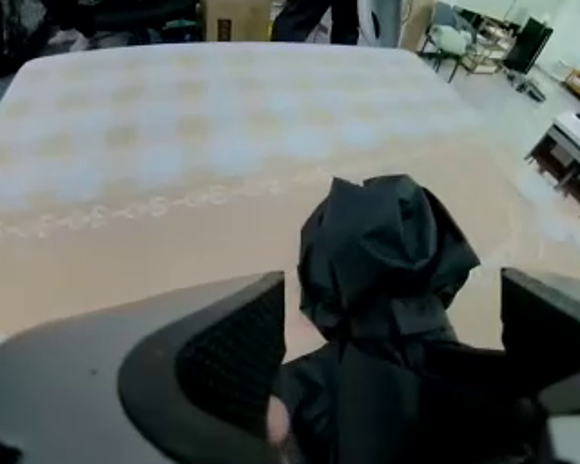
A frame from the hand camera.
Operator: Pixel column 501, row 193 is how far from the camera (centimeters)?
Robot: Pixel column 501, row 193 sits about 27.2 centimeters away.
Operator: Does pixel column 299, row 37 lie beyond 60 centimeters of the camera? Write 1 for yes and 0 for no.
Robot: 1
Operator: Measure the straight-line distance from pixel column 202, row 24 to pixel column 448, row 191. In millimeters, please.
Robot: 1568 millimeters or so.
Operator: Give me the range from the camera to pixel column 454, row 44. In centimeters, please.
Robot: 172.2 centimeters from the camera.
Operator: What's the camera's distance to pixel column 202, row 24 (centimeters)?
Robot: 124.3 centimeters from the camera.
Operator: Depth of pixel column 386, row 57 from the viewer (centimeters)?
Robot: Maybe 40.1 centimeters.
